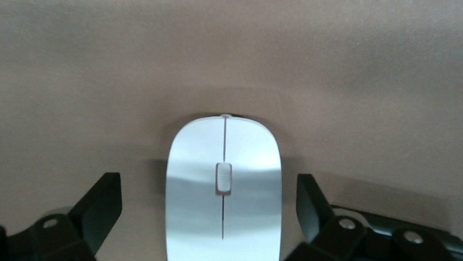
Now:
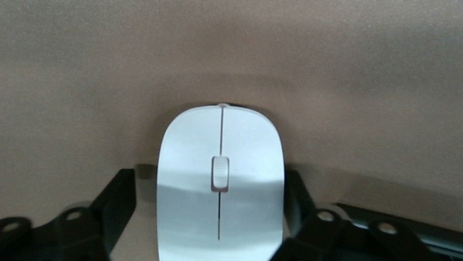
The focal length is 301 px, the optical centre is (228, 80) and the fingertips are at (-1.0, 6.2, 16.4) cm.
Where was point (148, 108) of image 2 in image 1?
[157, 119]
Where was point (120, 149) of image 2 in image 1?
[130, 156]
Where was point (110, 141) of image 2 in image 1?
[121, 149]
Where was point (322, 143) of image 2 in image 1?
[317, 150]
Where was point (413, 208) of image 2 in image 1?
[402, 209]
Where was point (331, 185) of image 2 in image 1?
[325, 188]
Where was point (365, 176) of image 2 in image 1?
[357, 180]
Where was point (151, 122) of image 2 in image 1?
[159, 132]
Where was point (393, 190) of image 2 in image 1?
[383, 193]
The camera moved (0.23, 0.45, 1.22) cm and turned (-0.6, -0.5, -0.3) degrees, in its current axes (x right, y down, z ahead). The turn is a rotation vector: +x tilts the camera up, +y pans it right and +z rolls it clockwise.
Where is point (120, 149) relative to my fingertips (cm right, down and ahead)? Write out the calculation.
In image 1: (130, 156)
Lens distortion: small
Without the rotation = (130, 156) rotated by (0.6, 0.5, 0.3) degrees = (133, 152)
Disparity in x = 133 - 120 = 13 px
Pixels from centre = 133 - 228 = -95 px
Depth = (focal length × move right - pixels from centre × move ahead) / disparity = (301 × 0.23 - (-95) × 1.22) / 13 = (69.23 - (-115.9)) / 13 = 185.13 / 13 = 14.2 cm
Right of the camera = (x - centre x) × depth / focal length = (120 - 228) × 14.2 / 301 = -5.1 cm
Down from the camera = (y - centre y) × depth / focal length = (149 - 80) × 14.2 / 301 = 3.3 cm
Offset = (right, down, depth) - fingertips = (-5.1, 3.3, 14.2) - (-1.0, 6.2, 16.4) = (-4.1, -2.9, -2.2) cm
Is that point where the fingertips would close? no
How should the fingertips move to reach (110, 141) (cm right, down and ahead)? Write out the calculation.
In image 1: (121, 149)
Lens distortion: small
Without the rotation = (121, 149) rotated by (0.6, 0.5, 0.3) degrees = (124, 145)
Disparity in x = 124 - 110 = 14 px
Pixels from centre = 124 - 228 = -104 px
Depth = (focal length × move right - pixels from centre × move ahead) / disparity = (301 × 0.23 - (-104) × 1.22) / 14 = (69.23 - (-126.88)) / 14 = 196.11 / 14 = 14.0 cm
Right of the camera = (x - centre x) × depth / focal length = (110 - 228) × 14.0 / 301 = -5.5 cm
Down from the camera = (y - centre y) × depth / focal length = (141 - 80) × 14.0 / 301 = 2.8 cm
Offset = (right, down, depth) - fingertips = (-5.5, 2.8, 14.0) - (-1.0, 6.2, 16.4) = (-4.5, -3.4, -2.4) cm
Is that point where the fingertips would close? no
